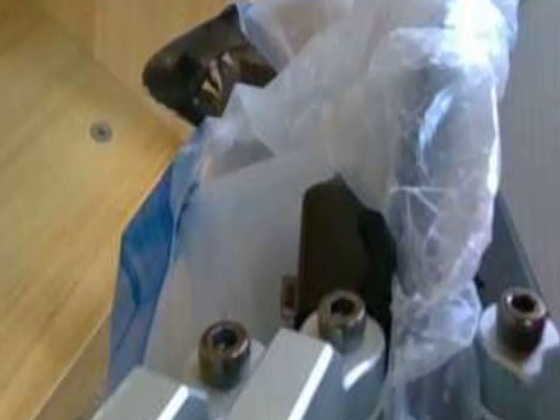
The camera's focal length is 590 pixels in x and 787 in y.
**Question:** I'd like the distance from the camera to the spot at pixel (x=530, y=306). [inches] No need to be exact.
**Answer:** About 4 in.

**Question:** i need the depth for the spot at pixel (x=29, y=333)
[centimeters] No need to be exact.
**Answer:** About 36 cm.

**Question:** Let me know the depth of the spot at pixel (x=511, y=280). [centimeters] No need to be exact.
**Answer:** About 10 cm.

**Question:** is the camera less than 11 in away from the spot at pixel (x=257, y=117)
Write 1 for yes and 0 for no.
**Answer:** 1

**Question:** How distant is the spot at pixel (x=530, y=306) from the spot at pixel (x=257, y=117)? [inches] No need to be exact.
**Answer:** About 3 in.

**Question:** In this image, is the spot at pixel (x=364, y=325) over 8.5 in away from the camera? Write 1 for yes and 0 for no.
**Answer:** 0

